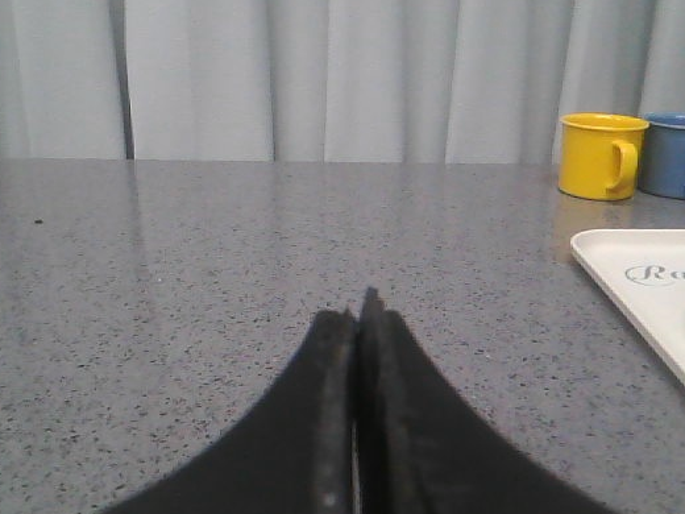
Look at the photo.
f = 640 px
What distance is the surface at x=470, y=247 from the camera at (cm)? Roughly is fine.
47 cm
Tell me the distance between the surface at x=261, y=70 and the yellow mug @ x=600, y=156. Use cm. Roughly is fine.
35 cm
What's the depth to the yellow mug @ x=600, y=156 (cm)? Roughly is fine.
57 cm
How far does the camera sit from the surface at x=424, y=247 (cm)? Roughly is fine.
47 cm
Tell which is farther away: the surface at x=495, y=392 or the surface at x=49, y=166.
the surface at x=49, y=166
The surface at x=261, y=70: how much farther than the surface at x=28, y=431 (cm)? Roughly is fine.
40 cm
